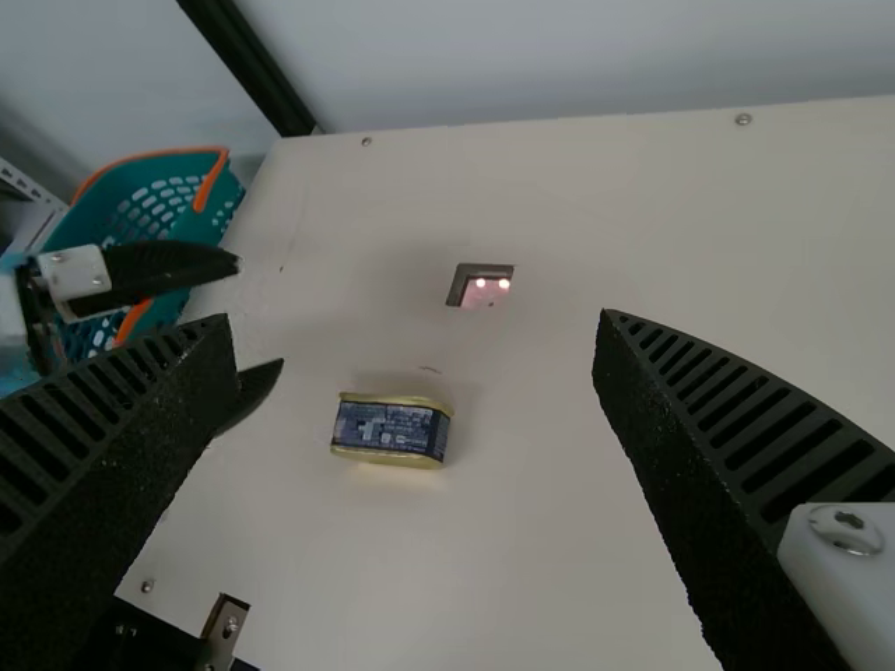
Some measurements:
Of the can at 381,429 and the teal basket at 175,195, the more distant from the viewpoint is the teal basket.
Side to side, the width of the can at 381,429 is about 6 cm.
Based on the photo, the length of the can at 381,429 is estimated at 10 cm.
